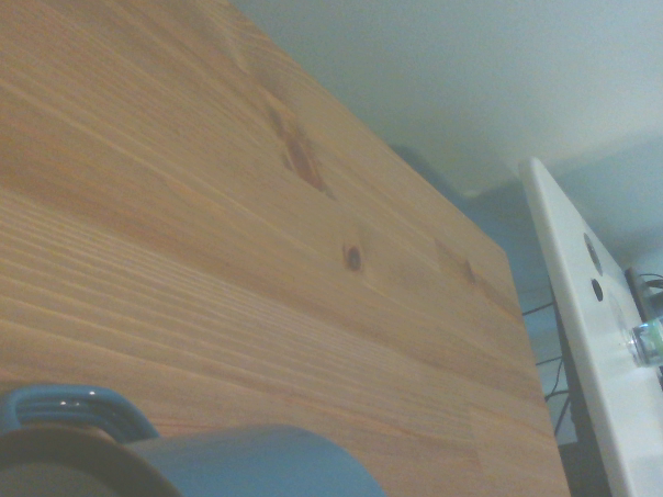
What distance is point 558,196 from the camera at?
=> Around 965 mm
depth from camera for point 515,42
=> Around 845 mm
Range to point 147,326?
=> Around 227 mm
Range to point 530,193?
=> Around 891 mm
Range to point 371,23?
=> Around 779 mm
depth of point 91,263
=> Around 216 mm
